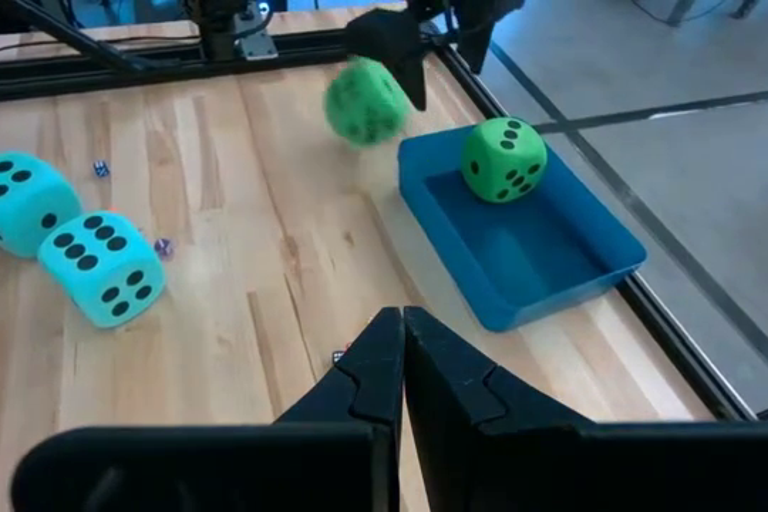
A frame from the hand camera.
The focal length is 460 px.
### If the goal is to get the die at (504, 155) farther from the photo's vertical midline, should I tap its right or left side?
left

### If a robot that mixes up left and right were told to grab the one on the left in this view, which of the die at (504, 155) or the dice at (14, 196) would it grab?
the die

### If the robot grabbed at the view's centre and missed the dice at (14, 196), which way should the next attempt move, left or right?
left

